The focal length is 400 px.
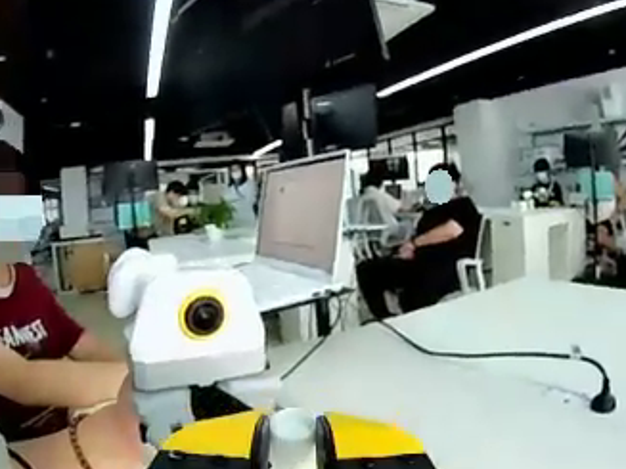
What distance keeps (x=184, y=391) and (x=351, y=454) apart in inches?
5.68

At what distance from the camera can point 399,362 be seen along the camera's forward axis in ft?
2.052

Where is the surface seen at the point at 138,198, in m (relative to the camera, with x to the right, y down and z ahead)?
(-1.803, -0.379, 3.929)

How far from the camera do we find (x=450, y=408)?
0.461 metres

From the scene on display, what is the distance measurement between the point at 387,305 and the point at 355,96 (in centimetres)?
125.1

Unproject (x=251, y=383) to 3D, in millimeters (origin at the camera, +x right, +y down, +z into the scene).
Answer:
(-34, 85, 218)

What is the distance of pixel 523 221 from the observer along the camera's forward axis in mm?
3049

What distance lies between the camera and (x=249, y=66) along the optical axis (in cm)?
78.0

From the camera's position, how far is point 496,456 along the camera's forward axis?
0.343m

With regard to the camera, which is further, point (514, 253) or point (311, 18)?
point (514, 253)

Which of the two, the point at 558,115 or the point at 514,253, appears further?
the point at 558,115

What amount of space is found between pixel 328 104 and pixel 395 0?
54.98 inches

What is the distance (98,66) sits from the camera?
3693 millimetres

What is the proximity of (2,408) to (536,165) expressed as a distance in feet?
15.804

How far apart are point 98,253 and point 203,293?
489.1cm

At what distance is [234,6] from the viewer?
0.771 meters

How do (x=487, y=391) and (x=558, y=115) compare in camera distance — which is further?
(x=558, y=115)

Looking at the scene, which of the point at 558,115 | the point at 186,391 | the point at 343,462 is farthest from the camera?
the point at 558,115

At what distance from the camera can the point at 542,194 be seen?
388.0 cm

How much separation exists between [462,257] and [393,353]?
1.831 meters

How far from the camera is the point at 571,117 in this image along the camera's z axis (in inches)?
173.18

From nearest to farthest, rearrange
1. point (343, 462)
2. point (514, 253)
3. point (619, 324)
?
point (343, 462) → point (619, 324) → point (514, 253)

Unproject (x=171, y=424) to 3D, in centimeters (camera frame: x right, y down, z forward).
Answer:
(-7.4, 10.0, 18.8)
